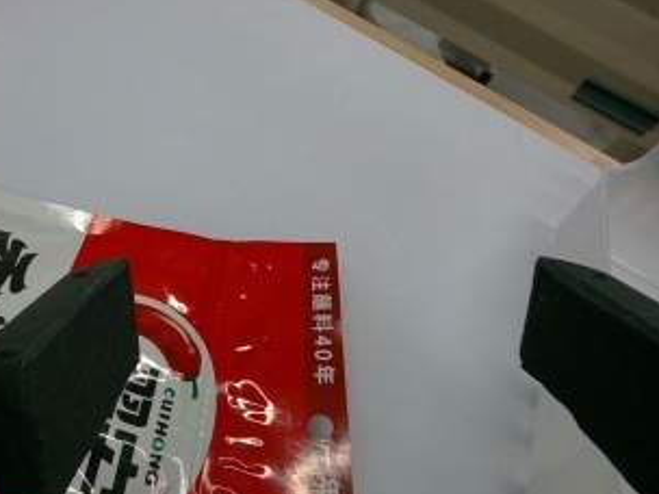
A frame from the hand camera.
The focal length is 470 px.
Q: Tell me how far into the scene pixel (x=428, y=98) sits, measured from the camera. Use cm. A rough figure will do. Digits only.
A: 37
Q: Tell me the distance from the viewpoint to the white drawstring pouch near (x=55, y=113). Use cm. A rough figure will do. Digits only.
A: Not in frame
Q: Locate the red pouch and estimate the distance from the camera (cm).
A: (x=187, y=347), 16 centimetres
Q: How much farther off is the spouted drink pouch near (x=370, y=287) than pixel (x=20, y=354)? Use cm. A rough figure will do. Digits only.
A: Not in view
